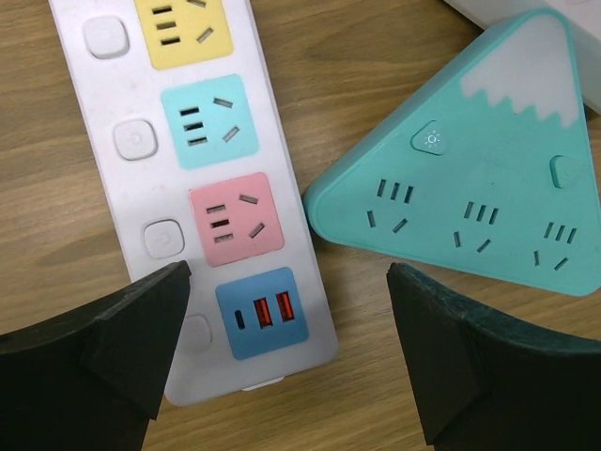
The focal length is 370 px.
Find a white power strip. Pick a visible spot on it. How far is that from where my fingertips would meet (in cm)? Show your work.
Where the fingertips would meet: at (288, 270), depth ≈ 14.9 cm
White power strip: at (170, 75), depth ≈ 14.8 cm
Ahead = object depth - fingertip depth = 14.8 - 14.9 = -0.1 cm
Right of the fingertips ≈ -4.8 cm
Down from the fingertips ≈ -7.9 cm
Straight-line distance = sqrt(ahead^2 + right^2 + down^2) = sqrt((-0.1)^2 + (-4.8)^2 + (-7.9)^2) = 9.2 cm
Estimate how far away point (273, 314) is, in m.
0.157
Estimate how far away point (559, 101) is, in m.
0.156
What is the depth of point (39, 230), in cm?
17.1
